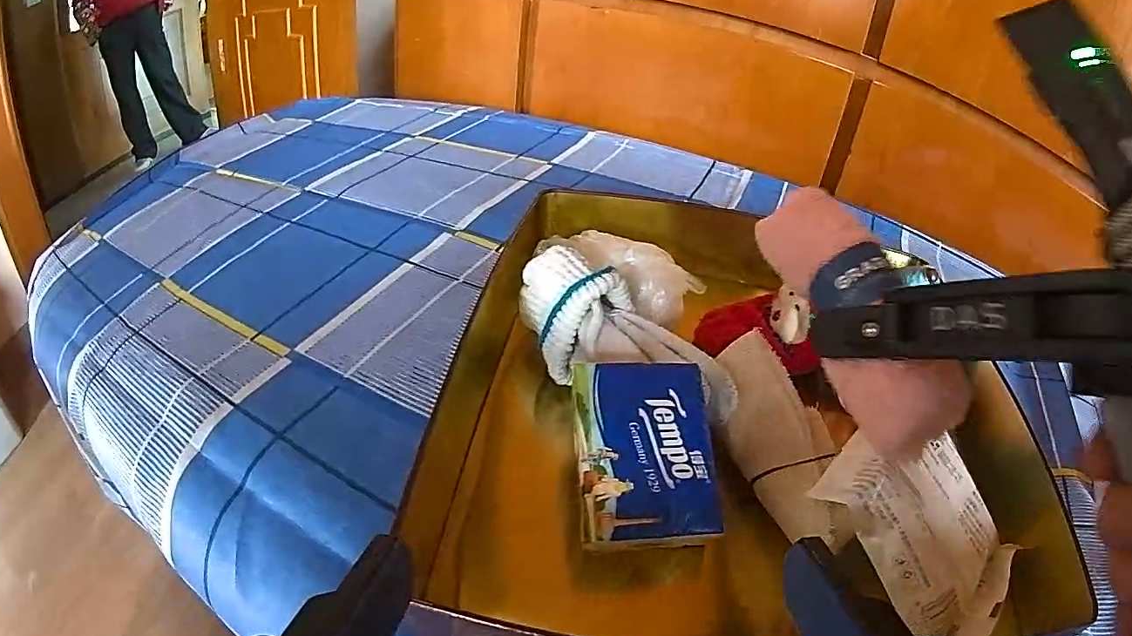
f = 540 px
On the image's horizontal axis, does the white printed packet fall left or right of the tray near 487,521? right
is the blue tissue pack more than 70 millimetres across
True or false? False.
The location of the blue tissue pack near 647,477: how do I move the tray near 487,521 there, using the camera's left/right, up/down and forward/back? Give it in millimeters. right: 63, up: 21, back: 16
